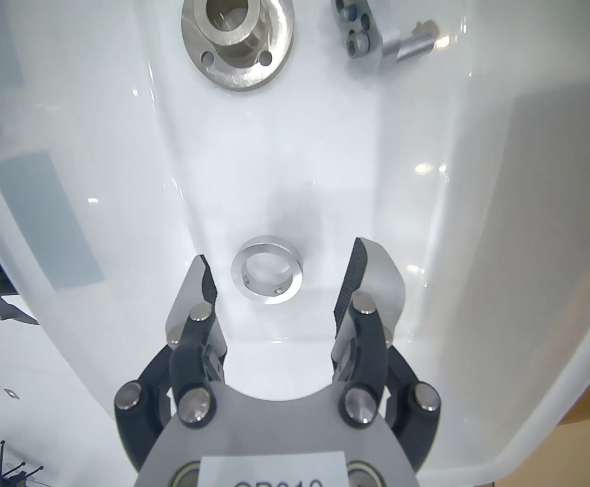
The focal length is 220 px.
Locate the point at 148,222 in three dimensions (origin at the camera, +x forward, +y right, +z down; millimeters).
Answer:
(163, -104, -15)

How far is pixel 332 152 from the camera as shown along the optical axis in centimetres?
13.6

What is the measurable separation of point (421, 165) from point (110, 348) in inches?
12.89

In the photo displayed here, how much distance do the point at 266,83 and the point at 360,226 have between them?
4.22 inches

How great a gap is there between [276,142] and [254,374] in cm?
22.1

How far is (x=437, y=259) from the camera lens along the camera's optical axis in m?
0.160

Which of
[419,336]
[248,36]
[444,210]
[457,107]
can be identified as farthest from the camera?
[419,336]

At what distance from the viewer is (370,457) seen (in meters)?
0.049

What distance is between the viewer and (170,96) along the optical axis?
128 mm

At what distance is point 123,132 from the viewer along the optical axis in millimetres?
137

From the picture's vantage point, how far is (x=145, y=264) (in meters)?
0.178

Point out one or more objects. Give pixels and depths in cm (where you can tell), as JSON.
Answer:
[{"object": "clear plastic bin", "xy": [462, 229]}, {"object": "round flange", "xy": [235, 76], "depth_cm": 11.2}, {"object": "plain metal ring", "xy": [269, 295]}]

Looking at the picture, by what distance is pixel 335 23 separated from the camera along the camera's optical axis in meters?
0.108

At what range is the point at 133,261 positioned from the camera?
0.583 feet

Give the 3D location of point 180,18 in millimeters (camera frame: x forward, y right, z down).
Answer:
(111, -59, -125)

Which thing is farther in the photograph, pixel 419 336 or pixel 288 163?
pixel 419 336

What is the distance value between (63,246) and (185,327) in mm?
177
